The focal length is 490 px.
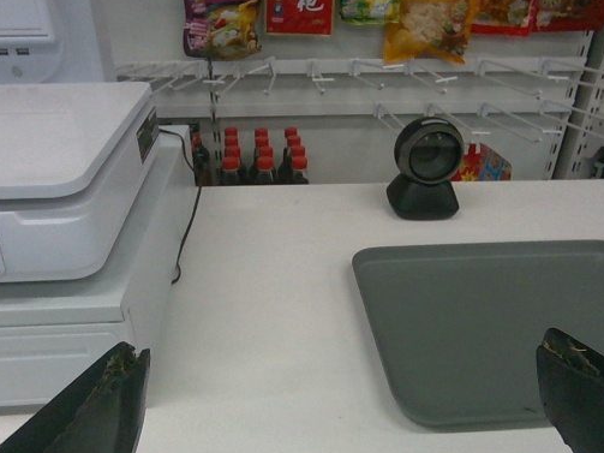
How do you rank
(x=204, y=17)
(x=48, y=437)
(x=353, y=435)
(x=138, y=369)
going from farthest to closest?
(x=204, y=17) > (x=353, y=435) > (x=138, y=369) > (x=48, y=437)

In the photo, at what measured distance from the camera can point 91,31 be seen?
0.588m

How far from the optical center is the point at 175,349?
0.444m

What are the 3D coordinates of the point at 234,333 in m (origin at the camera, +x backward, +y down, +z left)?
(-0.467, 0.104, 0.065)

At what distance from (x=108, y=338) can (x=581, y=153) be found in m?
1.305

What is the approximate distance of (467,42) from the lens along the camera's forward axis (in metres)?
1.071

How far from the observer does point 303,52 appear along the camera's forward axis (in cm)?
110.0

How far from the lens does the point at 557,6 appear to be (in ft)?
3.480

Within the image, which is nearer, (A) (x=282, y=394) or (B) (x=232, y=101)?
(A) (x=282, y=394)

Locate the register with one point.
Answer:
(19,185)

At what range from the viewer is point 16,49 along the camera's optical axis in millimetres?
569

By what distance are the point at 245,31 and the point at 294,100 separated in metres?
0.199

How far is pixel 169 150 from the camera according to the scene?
606 mm

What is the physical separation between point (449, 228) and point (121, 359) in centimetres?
61.6

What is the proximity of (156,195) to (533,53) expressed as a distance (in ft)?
3.343

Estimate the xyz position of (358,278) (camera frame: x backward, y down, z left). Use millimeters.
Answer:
(-534, 57, -63)

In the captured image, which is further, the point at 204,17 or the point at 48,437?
the point at 204,17

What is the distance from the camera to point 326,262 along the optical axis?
0.582 m
